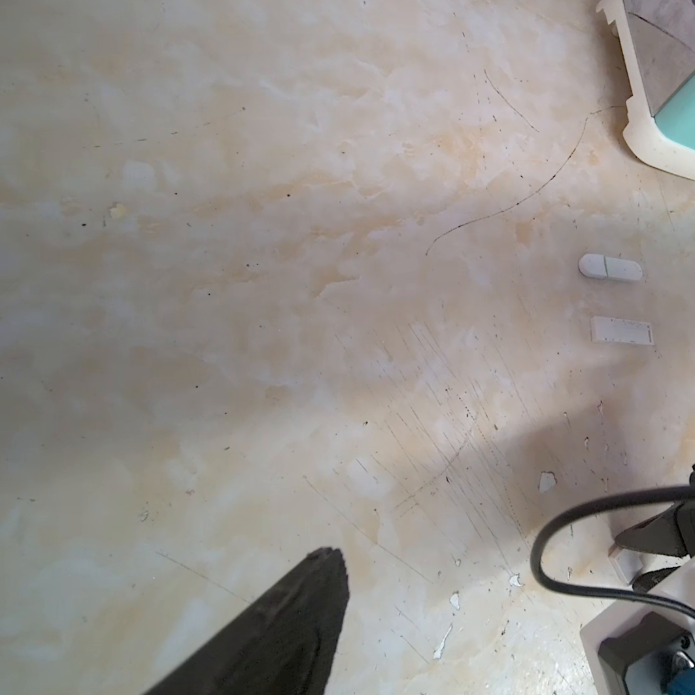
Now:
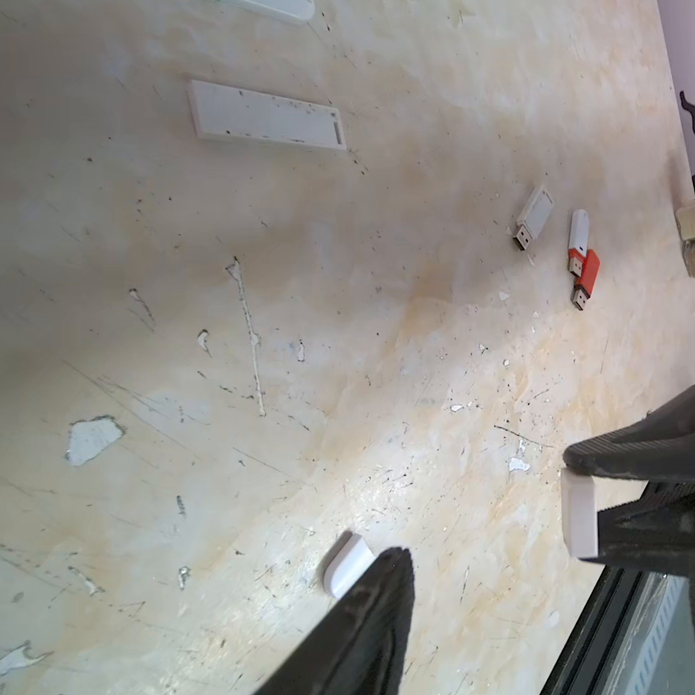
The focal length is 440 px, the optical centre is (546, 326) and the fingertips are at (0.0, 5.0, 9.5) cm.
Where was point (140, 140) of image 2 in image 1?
[573, 344]
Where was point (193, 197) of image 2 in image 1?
[587, 370]
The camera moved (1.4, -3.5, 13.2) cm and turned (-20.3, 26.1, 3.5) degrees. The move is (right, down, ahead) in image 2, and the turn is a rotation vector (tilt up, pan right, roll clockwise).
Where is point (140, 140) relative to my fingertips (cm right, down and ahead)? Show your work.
In image 1: (573, 344)
Lens distortion: small
Without the rotation = (573, 344) rotated by (20.3, -26.1, -3.5) degrees = (352, 180)
Parallax in x = 352 - 140 = 212 px
Pixels from centre = 352 - 546 = -194 px
Depth = (focal length * move right - pixels from centre * move ahead) / parallax = (440 * 1.4 - (-194) * 13.2) / 212 = (616 - (-2560.8)) / 212 = 3176.8 / 212 = 15.0 cm
Right of the camera ~ -13.9 cm
Down from the camera ~ -5.9 cm
Offset = (right, down, depth) - fingertips = (-13.9, -5.9, 15.0) - (0.0, 5.0, 9.5) = (-13.9, -10.9, 5.5) cm
Between the fingers? no
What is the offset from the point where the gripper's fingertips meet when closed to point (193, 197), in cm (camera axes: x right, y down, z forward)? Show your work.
In image 1: (587, 370)
Lens distortion: small
Without the rotation = (587, 370) rotated by (20.3, -26.1, -3.5) degrees = (373, 210)
Parallax in x = 373 - 193 = 180 px
Pixels from centre = 373 - 546 = -173 px
Depth = (focal length * move right - pixels from centre * move ahead) / parallax = (440 * 1.4 - (-173) * 13.2) / 180 = (616 - (-2283.6)) / 180 = 2899.6 / 180 = 16.1 cm
Right of the camera ~ -13.0 cm
Down from the camera ~ -4.4 cm
Offset = (right, down, depth) - fingertips = (-13.0, -4.4, 16.1) - (0.0, 5.0, 9.5) = (-13.0, -9.4, 6.6) cm
Between the fingers? no
